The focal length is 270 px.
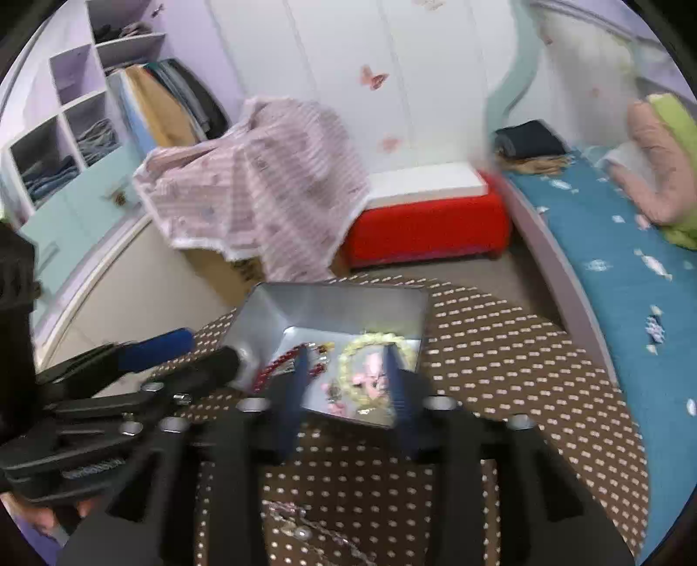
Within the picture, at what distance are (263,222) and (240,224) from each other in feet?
0.268

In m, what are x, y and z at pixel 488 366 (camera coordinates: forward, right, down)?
(0.181, 0.112, 0.059)

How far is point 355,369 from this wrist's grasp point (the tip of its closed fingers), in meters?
0.087

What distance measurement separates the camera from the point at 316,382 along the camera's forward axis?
8.52 inches

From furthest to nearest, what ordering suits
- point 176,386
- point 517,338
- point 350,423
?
point 517,338, point 350,423, point 176,386

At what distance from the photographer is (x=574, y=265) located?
529 millimetres

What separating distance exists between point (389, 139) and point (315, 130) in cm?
46.4

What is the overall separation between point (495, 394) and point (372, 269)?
3.953 ft

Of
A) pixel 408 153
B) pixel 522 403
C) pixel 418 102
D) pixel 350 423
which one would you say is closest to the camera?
pixel 350 423

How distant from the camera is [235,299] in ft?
3.419

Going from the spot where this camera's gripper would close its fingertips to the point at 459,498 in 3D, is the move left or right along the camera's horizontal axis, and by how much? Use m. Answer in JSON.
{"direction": "right", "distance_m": 0.024}

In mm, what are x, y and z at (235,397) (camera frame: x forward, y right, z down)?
(227, -103, 102)

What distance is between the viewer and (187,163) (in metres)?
0.786

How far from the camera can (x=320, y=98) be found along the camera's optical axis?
1.047m

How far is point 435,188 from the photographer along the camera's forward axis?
3.372ft

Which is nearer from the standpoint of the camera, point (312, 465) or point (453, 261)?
point (312, 465)

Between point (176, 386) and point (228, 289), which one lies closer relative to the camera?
point (176, 386)

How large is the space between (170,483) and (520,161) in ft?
4.181

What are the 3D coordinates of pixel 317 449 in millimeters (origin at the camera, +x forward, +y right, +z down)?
(175, -19, 119)

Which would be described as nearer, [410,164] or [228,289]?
[228,289]

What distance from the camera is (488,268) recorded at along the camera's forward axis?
114.8cm

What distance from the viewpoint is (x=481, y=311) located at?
0.217 metres

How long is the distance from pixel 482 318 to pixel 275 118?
105.2cm

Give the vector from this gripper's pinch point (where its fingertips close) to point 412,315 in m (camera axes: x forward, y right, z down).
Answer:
(0.061, 0.049, -0.018)

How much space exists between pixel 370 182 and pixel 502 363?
1.193 meters

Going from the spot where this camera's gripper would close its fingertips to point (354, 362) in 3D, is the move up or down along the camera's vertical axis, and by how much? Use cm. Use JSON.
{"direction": "down", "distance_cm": 2.3}

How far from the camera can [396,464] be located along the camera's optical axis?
0.503 ft
